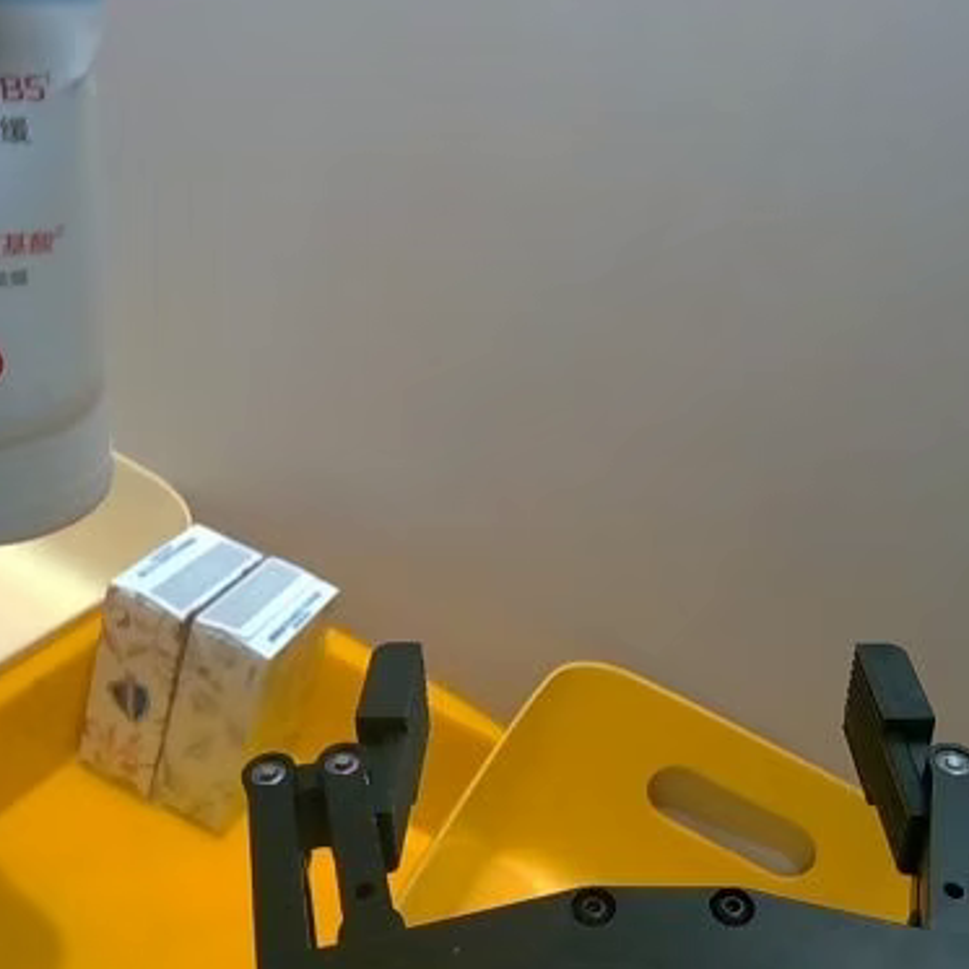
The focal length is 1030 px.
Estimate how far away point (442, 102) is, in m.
0.41
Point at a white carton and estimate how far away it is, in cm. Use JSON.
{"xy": [154, 596], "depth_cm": 39.7}
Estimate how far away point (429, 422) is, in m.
0.45
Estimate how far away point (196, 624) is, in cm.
39.3
